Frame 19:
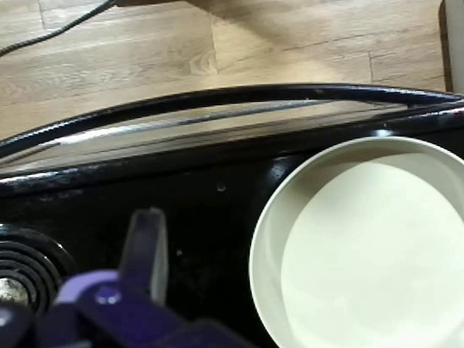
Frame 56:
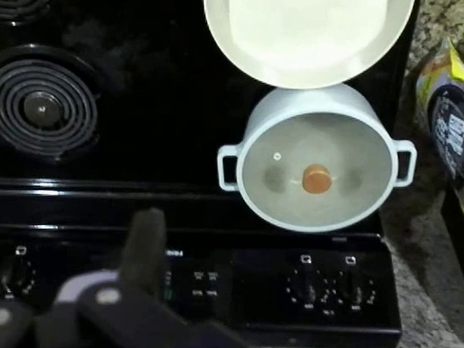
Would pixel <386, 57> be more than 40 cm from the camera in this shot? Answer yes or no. Yes.
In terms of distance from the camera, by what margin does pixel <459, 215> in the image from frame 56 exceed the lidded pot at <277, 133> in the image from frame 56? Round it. 16 cm.
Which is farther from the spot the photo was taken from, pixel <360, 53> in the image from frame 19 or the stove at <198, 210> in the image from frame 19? Pixel <360, 53> in the image from frame 19.
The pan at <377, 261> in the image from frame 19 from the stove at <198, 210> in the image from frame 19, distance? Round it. 22 cm.
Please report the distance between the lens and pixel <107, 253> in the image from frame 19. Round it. 74 cm.
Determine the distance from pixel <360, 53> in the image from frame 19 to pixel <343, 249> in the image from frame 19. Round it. 97 cm.
